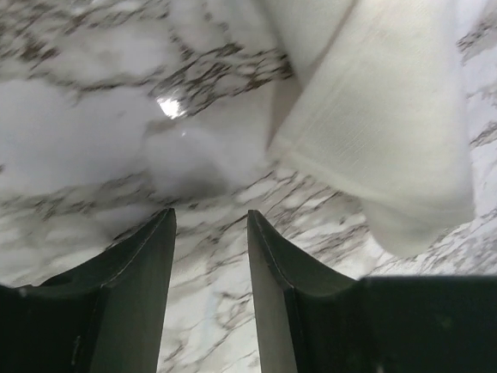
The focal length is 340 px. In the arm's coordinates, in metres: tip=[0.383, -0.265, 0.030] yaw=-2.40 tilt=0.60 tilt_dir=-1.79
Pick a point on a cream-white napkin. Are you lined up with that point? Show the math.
Cream-white napkin: at (375, 124)
Where the gripper would land if lowered straight down: (199, 204)
Offset right in the picture ≈ 0.054 m
Offset up in the picture ≈ 0.044 m
Picture right, in the arm's axes = (cos(yaw), sin(yaw)) = (cos(-2.40), sin(-2.40)) = (-0.737, -0.675)
Picture up, in the arm's axes = (-sin(yaw), cos(yaw)) = (0.675, -0.737)
Move = offset right × picture right + offset up × picture up = 0.054 × (-0.737, -0.675) + 0.044 × (0.675, -0.737) = (-0.010, -0.069) m
Goal = tip + move = (0.383, -0.265) + (-0.010, -0.069) = (0.373, -0.334) m
Distance to move = √((-0.010)² + (-0.069)²) = 0.070 m
Lined up (within 0.02 m)? 0.070 ≥ 0.02, so no
